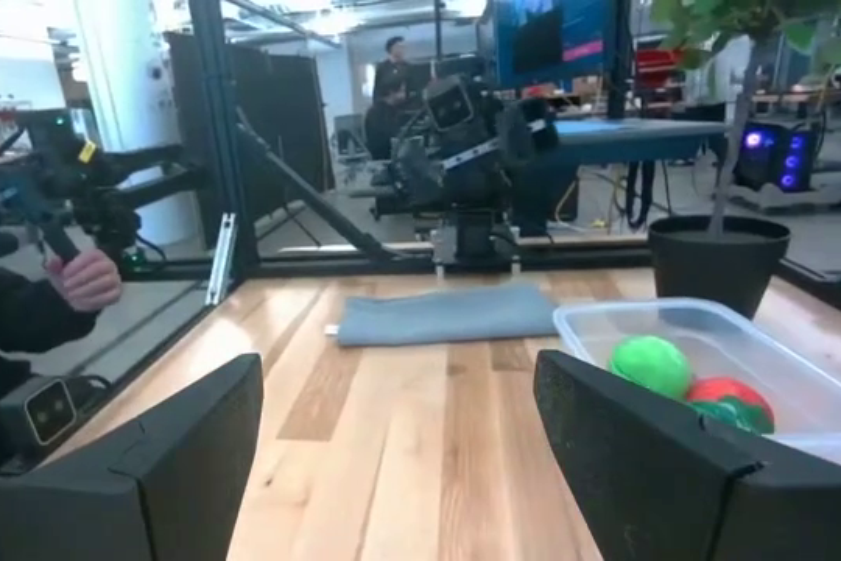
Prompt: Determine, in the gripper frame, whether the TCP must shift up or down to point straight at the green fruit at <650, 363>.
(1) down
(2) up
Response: (1) down

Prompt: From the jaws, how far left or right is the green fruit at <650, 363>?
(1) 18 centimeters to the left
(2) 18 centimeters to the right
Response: (2) 18 centimeters to the right

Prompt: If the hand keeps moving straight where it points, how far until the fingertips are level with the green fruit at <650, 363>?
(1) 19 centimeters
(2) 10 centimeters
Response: (1) 19 centimeters

